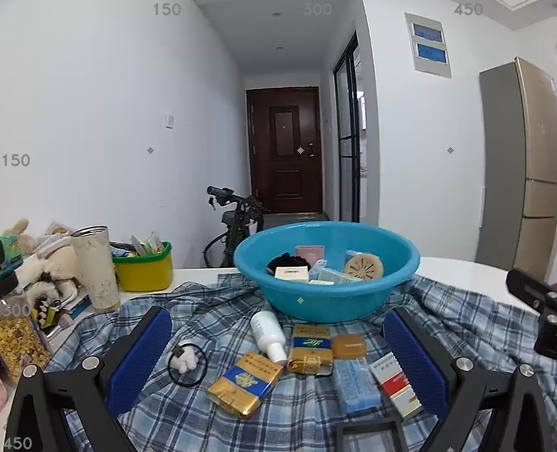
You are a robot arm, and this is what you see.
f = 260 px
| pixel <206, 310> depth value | 435 mm |
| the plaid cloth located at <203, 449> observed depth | 175 mm |
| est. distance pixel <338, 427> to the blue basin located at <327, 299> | 181 mm |
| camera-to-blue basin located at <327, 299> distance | 343 mm |
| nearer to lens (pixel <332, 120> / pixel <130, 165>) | pixel <130, 165> |
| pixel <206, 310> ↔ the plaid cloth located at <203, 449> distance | 275 mm |
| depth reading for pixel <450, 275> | 506 mm |
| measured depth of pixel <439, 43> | 1224 mm |
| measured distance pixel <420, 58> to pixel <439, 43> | 260 mm |
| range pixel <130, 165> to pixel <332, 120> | 2873 mm |
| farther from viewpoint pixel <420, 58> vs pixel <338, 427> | pixel <420, 58> |
